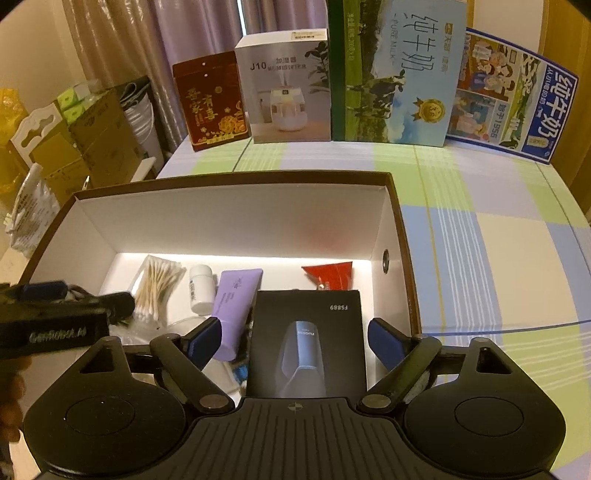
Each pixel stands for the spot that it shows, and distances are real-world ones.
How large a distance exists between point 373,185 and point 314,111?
25.3 cm

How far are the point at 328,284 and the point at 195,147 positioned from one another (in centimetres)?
35.8

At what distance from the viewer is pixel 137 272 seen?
0.928 ft

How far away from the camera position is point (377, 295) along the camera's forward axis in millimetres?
246

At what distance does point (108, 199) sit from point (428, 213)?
38.3 centimetres

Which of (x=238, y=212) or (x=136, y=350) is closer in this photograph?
(x=136, y=350)

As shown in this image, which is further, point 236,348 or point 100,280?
point 100,280

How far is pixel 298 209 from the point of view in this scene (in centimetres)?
24.0

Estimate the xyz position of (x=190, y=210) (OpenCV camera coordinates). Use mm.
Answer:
(-101, -43, 251)

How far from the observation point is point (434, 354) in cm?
7.7

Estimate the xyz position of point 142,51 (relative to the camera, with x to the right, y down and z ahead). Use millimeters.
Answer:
(-763, -1020, 945)

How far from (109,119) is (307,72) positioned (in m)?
0.968

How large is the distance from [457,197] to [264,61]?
34.0 cm

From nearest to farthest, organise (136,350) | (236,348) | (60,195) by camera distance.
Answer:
(136,350) < (236,348) < (60,195)

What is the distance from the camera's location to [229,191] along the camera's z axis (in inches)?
9.02

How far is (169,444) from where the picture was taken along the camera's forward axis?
4.0 cm

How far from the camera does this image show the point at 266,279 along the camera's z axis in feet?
0.949

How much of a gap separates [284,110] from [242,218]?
242 mm

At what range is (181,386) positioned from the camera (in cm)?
6.2

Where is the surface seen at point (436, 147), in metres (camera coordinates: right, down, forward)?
(0.250, -0.191, 0.416)

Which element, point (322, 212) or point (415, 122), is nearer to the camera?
point (322, 212)

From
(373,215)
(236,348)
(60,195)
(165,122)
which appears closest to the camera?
(236,348)

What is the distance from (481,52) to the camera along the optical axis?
0.911 ft
